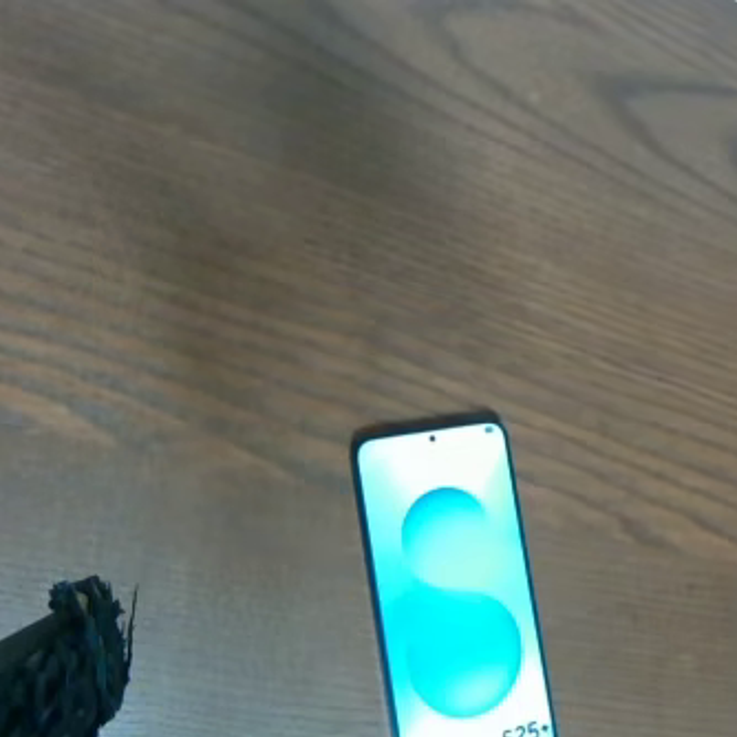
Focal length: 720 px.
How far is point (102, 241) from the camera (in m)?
0.30
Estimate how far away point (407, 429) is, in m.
0.33
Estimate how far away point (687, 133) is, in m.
0.42
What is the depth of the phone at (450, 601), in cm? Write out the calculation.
Actual size ≈ 7.3 cm
Opposite edges: (376, 614), (531, 588)
Size in pixels = √((531 - 376)² + (614 - 588)²) = 157 px
Depth = focal length · actual size / size in pixels = 720 · 7.3 / 157 = 33.5 cm
